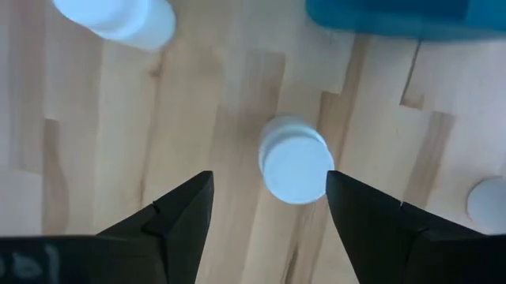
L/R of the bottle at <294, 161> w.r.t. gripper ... right
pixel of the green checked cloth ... Can't see any green checked cloth.
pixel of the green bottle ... No green bottle visible.
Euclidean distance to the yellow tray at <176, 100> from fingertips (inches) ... No yellow tray in this image.
